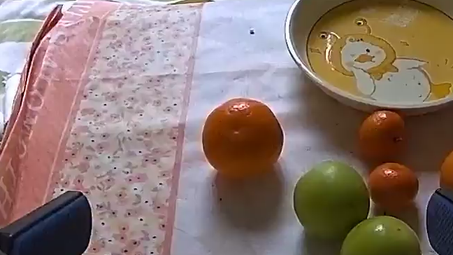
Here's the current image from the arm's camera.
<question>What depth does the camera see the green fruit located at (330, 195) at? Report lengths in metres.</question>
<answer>0.341 m.</answer>
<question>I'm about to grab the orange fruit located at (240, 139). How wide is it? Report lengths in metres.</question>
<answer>0.062 m.</answer>
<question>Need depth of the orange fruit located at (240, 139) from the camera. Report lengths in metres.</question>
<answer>0.381 m.</answer>
